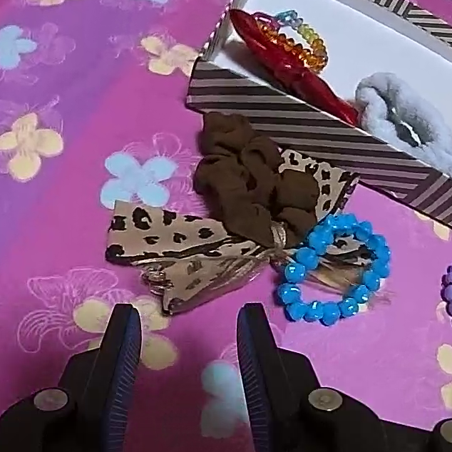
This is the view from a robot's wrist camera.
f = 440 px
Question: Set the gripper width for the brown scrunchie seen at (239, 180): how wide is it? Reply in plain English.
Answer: The brown scrunchie seen at (239, 180) is approximately 7.1 cm in width.

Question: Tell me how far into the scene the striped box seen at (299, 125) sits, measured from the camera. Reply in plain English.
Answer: The camera sees the striped box seen at (299, 125) at a depth of 23.6 cm.

